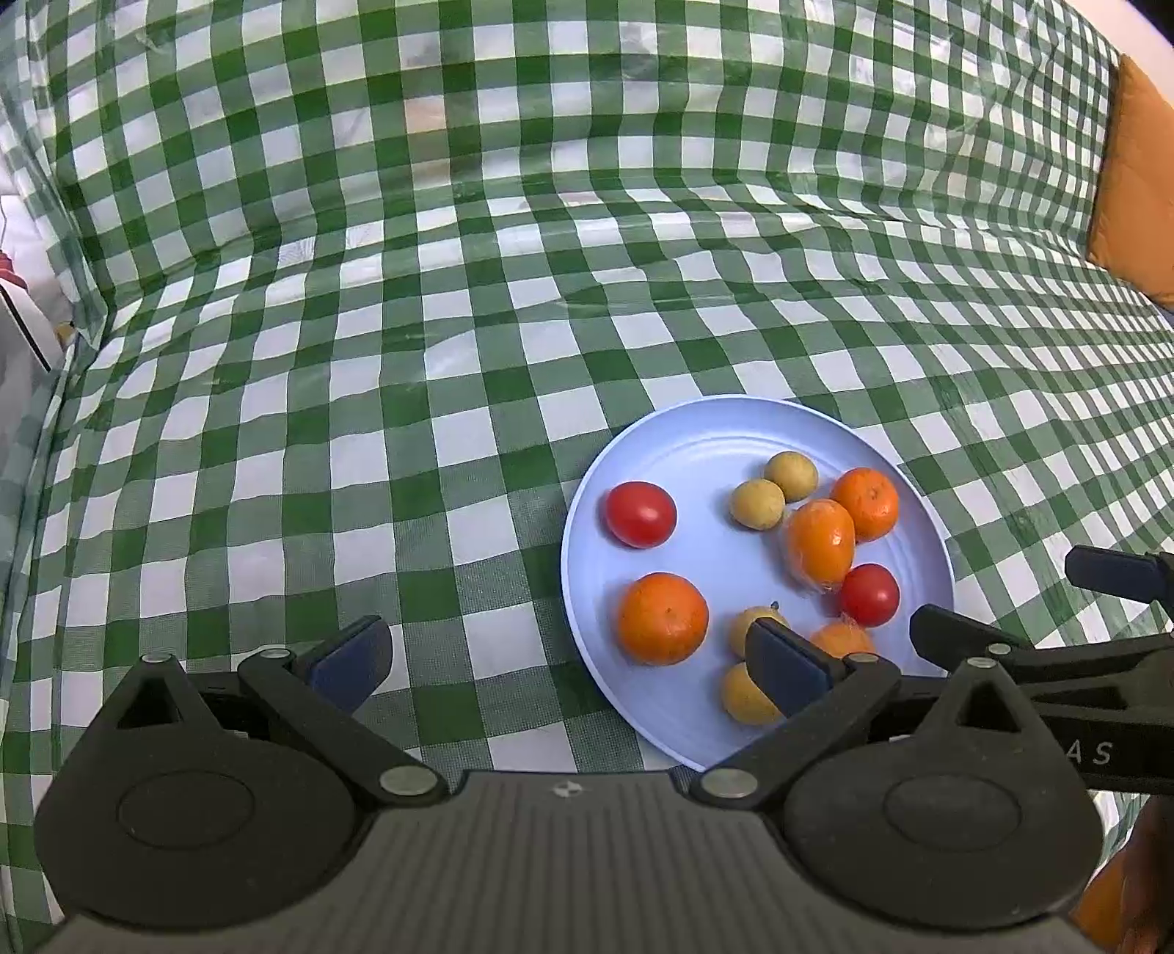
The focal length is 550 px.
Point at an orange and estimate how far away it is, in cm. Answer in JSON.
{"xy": [662, 627], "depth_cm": 20.7}
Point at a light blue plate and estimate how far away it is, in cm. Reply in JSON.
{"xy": [698, 448], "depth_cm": 28.3}
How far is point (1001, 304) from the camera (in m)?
0.41
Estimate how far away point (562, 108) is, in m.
0.38
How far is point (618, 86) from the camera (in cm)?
37.3
